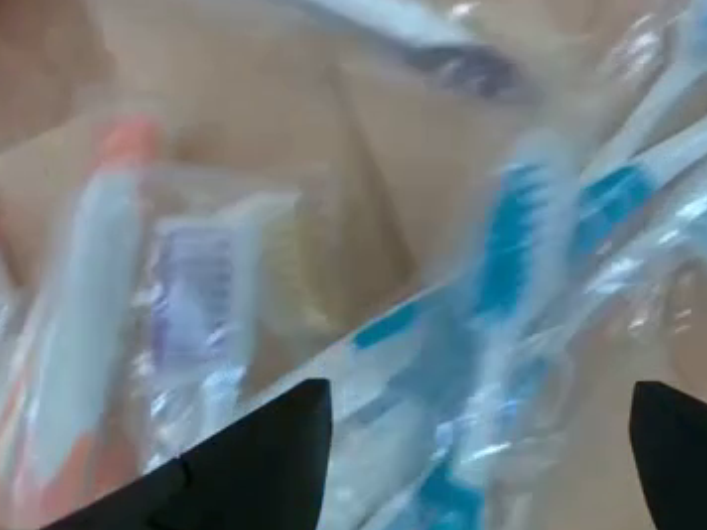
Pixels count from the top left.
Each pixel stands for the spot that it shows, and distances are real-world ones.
The distance of the spot at pixel (x=624, y=465) from the spot at pixel (x=193, y=342) is about 9 centimeters.
As the crow flies, the spot at pixel (x=38, y=253) to the spot at pixel (x=358, y=366) is 8 centimeters.
From the viewpoint of this photo, the spot at pixel (x=38, y=253) is 15 centimeters away.
The actual distance between the spot at pixel (x=622, y=102) and the spot at pixel (x=124, y=74) is close to 10 centimeters.
The distance between the lens and the spot at pixel (x=624, y=465) is 13 centimeters.
From where the picture was taken, the spot at pixel (x=193, y=342) is about 12 centimeters away.
Judging by eye, the spot at pixel (x=124, y=74) is 14 centimeters from the camera.
The z-distance from the camera to the spot at pixel (x=622, y=102) is 12 centimeters.
